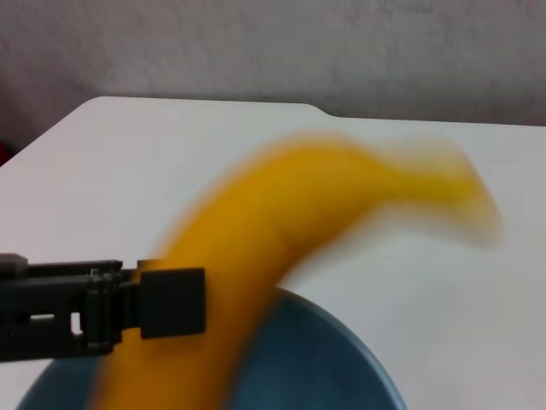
Determine whether the surface at (439, 21) is located at a distance greater than 20 cm from the camera. (yes/no)
Yes.

What is the Euclidean distance between the surface at (506, 62) and the surface at (310, 52), in cm? Digits only.
20.3

Let me check the distance from the surface at (298, 280) to the surface at (184, 165). (in cm) Digits only.
25.2

depth from camera for the surface at (298, 280)
(in cm) Digits only.
40.8

What's the range from the camera to the surface at (310, 52), in cm? Digits only.
58.1

How far off is the surface at (184, 165) from whoever took this picture, in cm? Digits only.
60.0

Next, the distance between the surface at (305, 96) and the surface at (49, 237). (in cm) Digits only.
33.3

